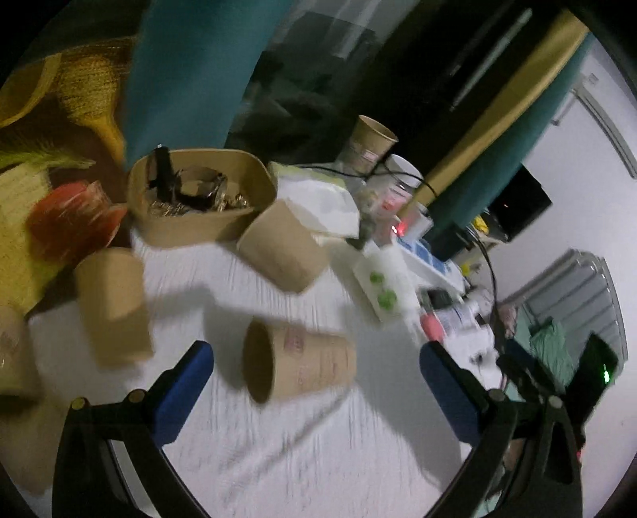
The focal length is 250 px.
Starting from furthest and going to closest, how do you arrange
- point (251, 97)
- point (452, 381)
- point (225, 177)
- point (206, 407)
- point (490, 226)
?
point (490, 226)
point (251, 97)
point (225, 177)
point (206, 407)
point (452, 381)

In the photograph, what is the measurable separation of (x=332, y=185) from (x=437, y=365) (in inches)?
11.13

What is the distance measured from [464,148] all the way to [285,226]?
0.70 metres

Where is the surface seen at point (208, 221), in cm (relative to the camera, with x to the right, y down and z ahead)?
(-10.6, -4.8, 22.2)

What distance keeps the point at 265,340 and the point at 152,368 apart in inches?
4.23

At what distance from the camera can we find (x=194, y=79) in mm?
157

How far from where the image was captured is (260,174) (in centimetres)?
28.9

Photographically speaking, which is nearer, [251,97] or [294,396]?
[294,396]

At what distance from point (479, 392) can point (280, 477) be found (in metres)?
0.19

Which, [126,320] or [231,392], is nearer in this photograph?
[126,320]

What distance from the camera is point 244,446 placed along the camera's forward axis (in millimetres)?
164

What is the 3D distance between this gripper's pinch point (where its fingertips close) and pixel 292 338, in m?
0.05

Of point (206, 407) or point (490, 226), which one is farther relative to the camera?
point (490, 226)

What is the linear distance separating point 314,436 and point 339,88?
0.95m

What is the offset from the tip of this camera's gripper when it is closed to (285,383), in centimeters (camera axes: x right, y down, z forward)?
(-2.1, 4.4, 2.8)

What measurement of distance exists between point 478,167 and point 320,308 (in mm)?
804

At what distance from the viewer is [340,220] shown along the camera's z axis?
31.4cm

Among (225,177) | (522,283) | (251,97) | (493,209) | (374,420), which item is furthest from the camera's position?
(522,283)

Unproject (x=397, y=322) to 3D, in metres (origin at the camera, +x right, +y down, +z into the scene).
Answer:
(0.114, 0.071, 0.323)

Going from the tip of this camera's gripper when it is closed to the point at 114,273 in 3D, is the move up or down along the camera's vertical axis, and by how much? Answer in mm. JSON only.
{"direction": "up", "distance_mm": 33}

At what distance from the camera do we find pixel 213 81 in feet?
0.56

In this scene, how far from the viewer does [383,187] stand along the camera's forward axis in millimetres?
383

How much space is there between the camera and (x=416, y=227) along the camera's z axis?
1.201 ft

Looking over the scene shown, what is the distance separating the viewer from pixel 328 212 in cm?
30.5

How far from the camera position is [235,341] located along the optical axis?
21.7 centimetres

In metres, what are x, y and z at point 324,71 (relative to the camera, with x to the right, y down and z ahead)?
(0.029, -0.672, 0.626)

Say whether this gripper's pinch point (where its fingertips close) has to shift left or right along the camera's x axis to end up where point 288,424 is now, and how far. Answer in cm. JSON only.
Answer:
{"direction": "left", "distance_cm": 2.4}
